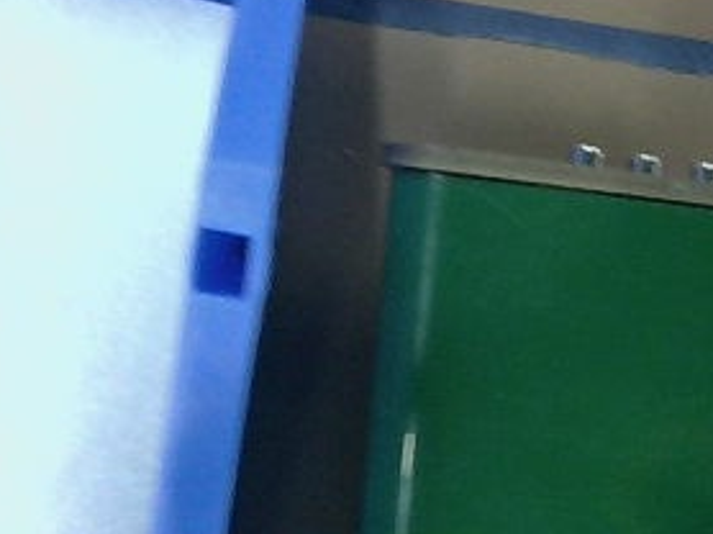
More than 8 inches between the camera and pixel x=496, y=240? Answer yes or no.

yes

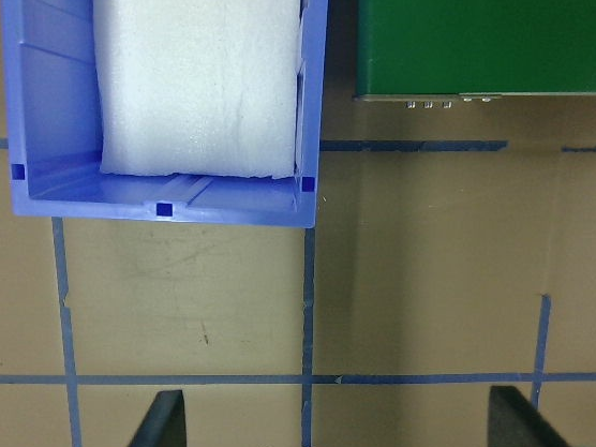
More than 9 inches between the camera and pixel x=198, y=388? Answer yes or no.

yes

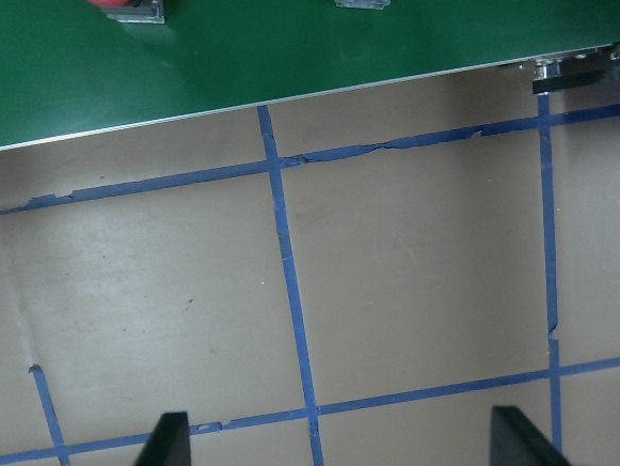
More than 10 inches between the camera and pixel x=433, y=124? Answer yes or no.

yes

